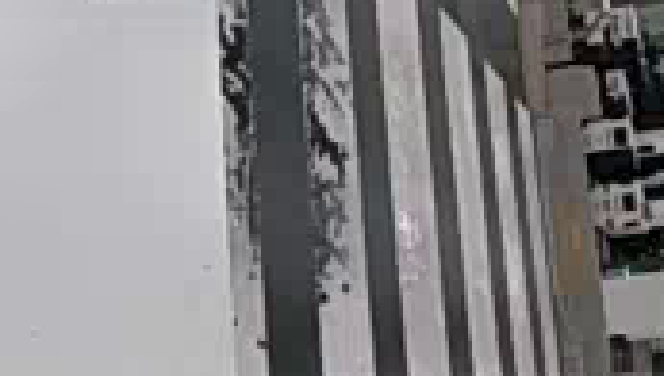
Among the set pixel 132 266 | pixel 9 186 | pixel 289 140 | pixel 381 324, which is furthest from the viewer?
pixel 381 324

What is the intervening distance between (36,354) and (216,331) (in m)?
0.187

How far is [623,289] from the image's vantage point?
27.086ft

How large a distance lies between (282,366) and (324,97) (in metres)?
0.958

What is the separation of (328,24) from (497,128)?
8.445 feet

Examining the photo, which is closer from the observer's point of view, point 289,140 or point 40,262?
point 40,262

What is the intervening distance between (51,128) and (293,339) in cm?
193.1

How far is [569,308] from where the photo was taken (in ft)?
22.576

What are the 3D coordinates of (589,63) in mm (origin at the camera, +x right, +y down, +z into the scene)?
(2373, -1164, 7449)

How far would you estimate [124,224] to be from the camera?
62.1cm

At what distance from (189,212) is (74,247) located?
0.426ft

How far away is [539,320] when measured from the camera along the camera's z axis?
571.6 cm

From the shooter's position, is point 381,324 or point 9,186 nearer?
point 9,186

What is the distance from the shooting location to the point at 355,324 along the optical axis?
284.0 centimetres

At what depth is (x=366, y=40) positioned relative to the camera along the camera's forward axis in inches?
131.01

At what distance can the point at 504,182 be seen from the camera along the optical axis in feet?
17.276

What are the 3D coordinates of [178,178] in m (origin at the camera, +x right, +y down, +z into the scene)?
(-0.113, -0.007, 0.686)

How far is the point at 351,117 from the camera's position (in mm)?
3077

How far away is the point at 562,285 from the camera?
6.919m

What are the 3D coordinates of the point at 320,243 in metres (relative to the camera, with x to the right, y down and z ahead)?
(-0.023, 0.175, 2.688)

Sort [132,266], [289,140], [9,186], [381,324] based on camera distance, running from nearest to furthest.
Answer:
[9,186]
[132,266]
[289,140]
[381,324]

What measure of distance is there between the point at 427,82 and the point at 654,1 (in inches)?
370.88

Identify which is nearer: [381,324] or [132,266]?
[132,266]
